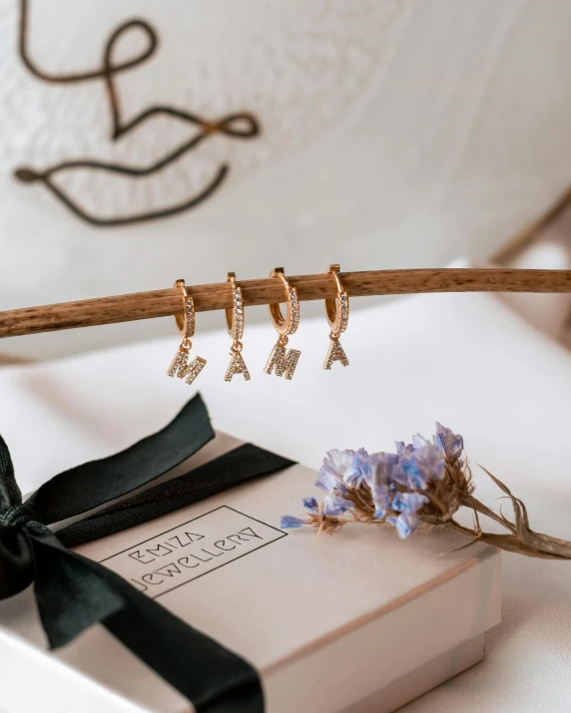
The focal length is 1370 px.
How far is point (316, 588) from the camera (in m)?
0.26
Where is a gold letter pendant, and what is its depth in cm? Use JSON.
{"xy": [283, 359], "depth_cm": 27.8}
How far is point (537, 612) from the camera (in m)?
0.30
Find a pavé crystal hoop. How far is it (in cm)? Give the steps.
Pixel: (236, 332)
Edges: (231, 380), (233, 272)
Size in the image = sqrt((233 - 231)^2 + (380 - 272)^2) = 108 px
Real size ≈ 2.2 cm
Depth = focal length * real size / size in the image = 1370 * 2.2 / 108 = 27.9 cm
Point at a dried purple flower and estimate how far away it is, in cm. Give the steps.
Pixel: (382, 481)
Edges: (378, 517), (384, 453)
Size in the image = sqrt((384 - 378)^2 + (517 - 453)^2) = 64 px
Real size ≈ 1.3 cm
Depth = focal length * real size / size in the image = 1370 * 1.3 / 64 = 27.8 cm
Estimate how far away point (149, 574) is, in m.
0.27
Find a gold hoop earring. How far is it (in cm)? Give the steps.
Pixel: (284, 331)
Edges: (283, 268), (283, 375)
Size in the image = 375 - 268 = 107 px
Real size ≈ 2.2 cm
Depth = focal length * real size / size in the image = 1370 * 2.2 / 107 = 28.2 cm
